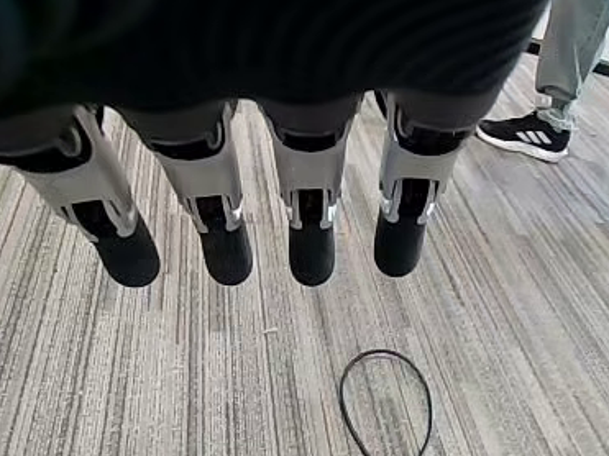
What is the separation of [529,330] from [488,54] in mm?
791

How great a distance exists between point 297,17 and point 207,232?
80mm

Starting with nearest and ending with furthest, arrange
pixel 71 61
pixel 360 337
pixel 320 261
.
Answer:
pixel 71 61 < pixel 320 261 < pixel 360 337

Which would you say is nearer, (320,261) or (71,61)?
(71,61)

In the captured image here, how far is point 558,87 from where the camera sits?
1.226 m

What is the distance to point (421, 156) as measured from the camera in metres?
0.100

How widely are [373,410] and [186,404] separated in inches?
8.43

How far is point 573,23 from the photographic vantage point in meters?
1.157

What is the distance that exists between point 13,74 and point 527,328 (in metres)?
0.817

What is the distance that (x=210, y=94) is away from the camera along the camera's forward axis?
0.237 feet

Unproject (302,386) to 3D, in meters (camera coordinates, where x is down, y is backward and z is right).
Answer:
(0.190, -0.601, -0.003)

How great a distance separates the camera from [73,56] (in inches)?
2.54

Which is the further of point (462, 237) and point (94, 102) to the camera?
point (462, 237)

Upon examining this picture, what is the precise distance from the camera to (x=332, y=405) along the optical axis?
58.6cm

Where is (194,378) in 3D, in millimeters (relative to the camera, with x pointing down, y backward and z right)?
(172, -586, -126)

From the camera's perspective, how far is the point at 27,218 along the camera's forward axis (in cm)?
72.5

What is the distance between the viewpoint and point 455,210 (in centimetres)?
98.1

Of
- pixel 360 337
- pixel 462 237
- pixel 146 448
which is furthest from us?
pixel 462 237

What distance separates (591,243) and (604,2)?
0.539 meters

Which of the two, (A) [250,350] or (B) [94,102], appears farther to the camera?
(A) [250,350]

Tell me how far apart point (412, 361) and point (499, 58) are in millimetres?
643

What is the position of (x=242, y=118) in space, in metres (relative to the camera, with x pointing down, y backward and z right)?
(-0.210, -1.041, -0.121)

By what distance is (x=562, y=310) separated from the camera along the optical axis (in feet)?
2.691
